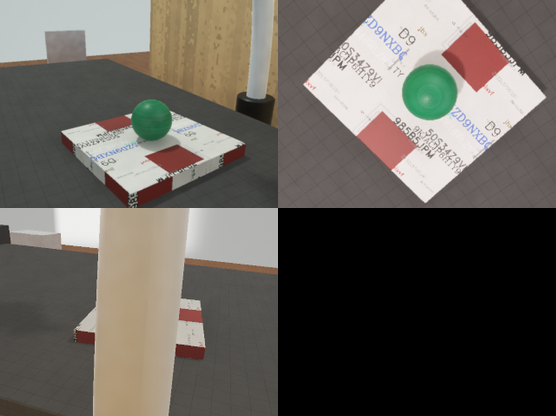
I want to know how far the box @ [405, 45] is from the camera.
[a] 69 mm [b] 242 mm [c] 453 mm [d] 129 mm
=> [c]
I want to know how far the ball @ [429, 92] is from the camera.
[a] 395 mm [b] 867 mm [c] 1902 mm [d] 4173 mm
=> [a]
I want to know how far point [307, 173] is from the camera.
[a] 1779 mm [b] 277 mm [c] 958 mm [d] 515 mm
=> [d]
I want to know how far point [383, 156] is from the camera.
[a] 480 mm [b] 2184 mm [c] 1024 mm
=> [a]
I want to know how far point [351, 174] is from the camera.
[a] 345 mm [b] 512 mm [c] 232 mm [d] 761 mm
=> [b]
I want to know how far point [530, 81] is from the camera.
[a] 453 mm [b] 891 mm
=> [a]
